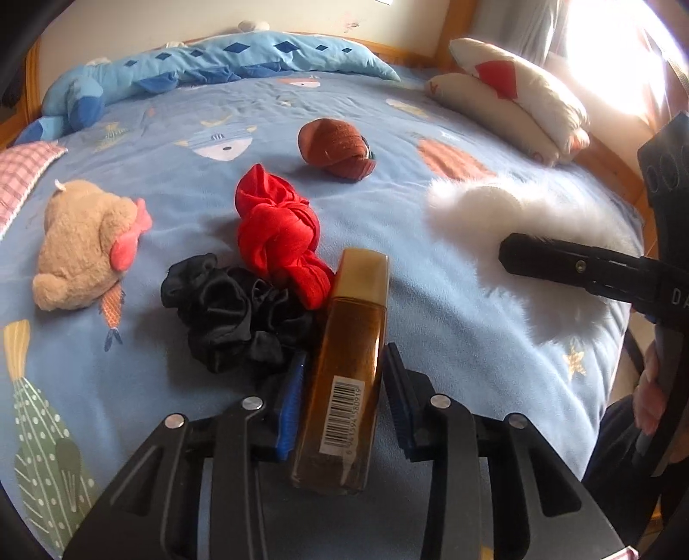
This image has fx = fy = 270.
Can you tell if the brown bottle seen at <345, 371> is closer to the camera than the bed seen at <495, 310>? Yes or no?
Yes
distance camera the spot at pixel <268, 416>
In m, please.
Around 0.074 m
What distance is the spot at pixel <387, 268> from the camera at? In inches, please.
Around 5.2 in
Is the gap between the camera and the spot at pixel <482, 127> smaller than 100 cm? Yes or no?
Yes
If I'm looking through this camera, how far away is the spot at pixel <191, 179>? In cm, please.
Around 21.1 cm
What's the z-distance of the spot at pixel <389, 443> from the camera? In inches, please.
Around 4.2 in
